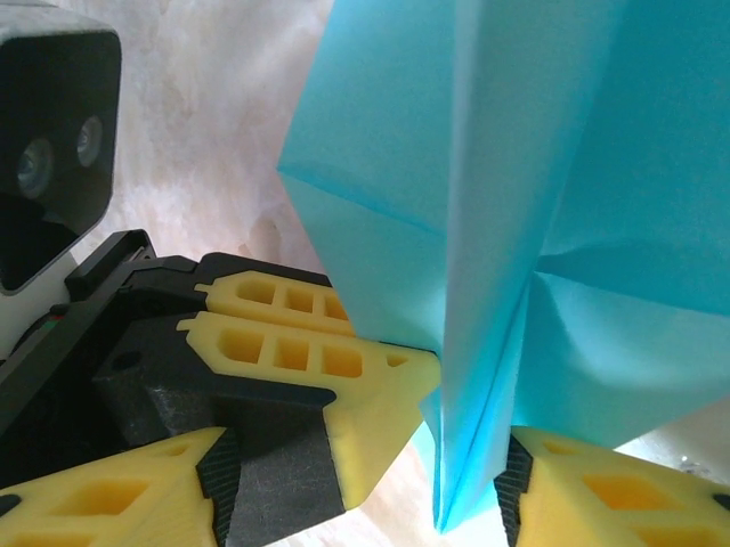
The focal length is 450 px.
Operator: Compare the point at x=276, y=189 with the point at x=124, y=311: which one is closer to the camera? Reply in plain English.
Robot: The point at x=124, y=311 is in front.
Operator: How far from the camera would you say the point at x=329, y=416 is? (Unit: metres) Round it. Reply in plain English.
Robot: Maybe 0.09 meters.
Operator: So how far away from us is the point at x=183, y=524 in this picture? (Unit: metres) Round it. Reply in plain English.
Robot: 0.07 meters from the camera.
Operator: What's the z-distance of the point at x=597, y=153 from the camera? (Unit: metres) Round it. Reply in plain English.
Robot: Close to 0.08 meters.
